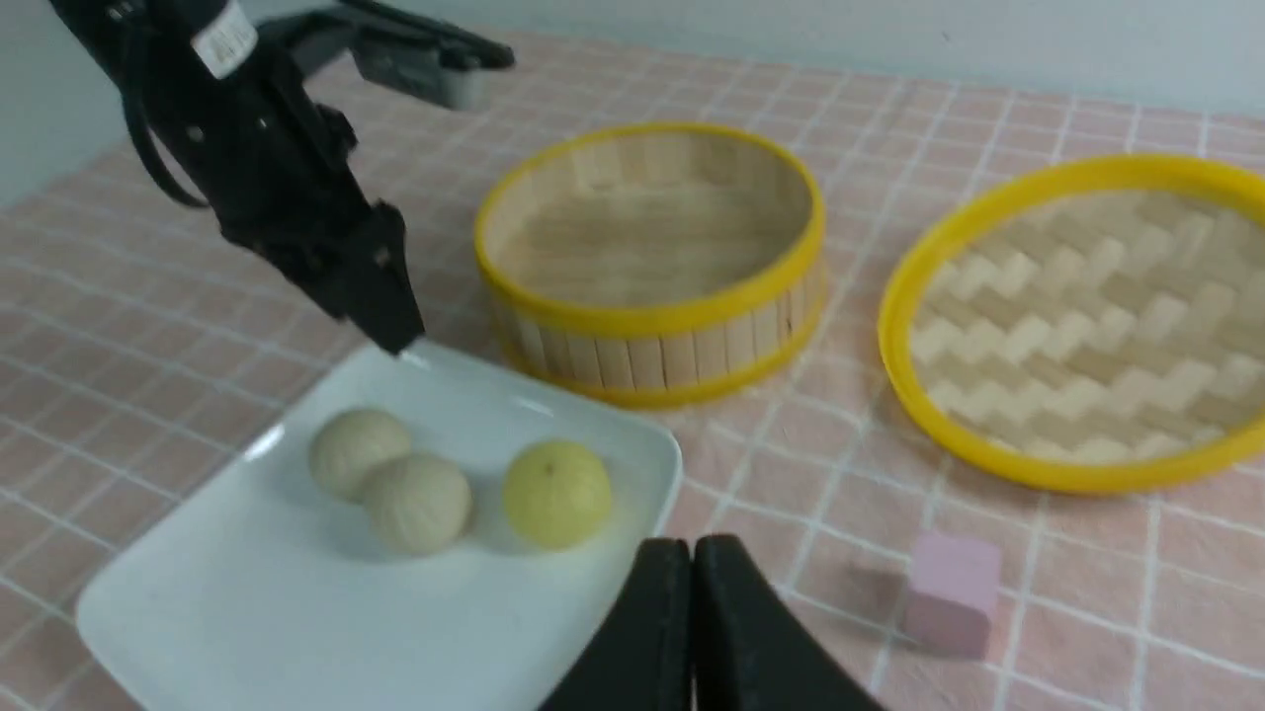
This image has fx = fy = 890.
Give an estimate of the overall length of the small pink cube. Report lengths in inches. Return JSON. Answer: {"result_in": 2.0}
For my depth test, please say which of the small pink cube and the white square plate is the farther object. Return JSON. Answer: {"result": "white square plate"}
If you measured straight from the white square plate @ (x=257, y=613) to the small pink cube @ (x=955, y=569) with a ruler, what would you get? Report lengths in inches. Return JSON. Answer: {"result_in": 13.2}
